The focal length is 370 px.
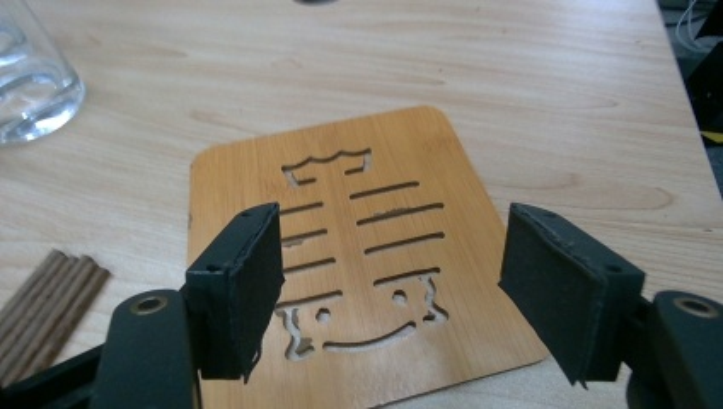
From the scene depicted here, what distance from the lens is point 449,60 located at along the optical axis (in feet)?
0.781

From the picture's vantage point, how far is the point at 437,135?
201 millimetres

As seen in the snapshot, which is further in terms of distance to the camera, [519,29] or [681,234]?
[519,29]

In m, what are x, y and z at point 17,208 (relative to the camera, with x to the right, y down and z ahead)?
(-0.174, 0.002, 0.187)

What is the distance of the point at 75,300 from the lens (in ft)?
0.505

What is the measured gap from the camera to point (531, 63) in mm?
233

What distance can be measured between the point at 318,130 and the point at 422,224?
81mm

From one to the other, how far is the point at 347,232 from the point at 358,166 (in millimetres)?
39

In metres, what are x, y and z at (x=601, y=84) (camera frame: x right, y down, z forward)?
(0.144, -0.072, 0.219)

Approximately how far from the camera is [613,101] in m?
0.211

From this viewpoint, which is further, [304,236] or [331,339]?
[304,236]

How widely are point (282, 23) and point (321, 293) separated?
0.211 metres

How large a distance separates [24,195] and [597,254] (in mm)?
252

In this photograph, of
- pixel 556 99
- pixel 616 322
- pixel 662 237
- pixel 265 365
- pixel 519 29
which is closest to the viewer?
pixel 616 322

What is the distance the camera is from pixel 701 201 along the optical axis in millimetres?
171

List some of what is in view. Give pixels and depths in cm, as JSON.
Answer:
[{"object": "chopsticks", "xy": [46, 299], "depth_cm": 15.5}]

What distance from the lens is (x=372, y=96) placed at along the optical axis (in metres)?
0.222

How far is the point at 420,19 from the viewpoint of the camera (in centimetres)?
26.6
